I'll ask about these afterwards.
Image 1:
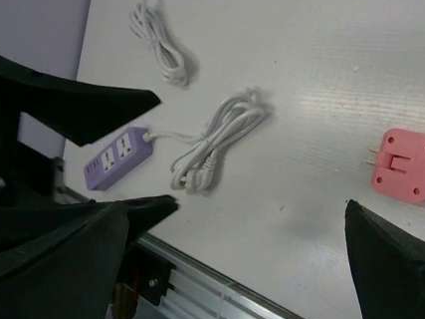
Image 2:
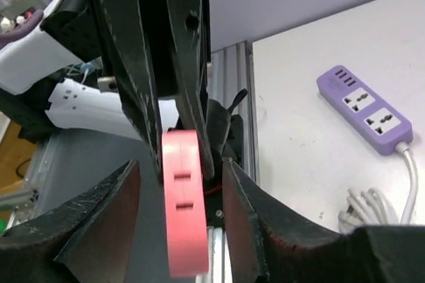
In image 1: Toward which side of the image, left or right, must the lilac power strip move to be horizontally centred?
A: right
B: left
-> A
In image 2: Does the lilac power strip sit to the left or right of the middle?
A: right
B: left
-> A
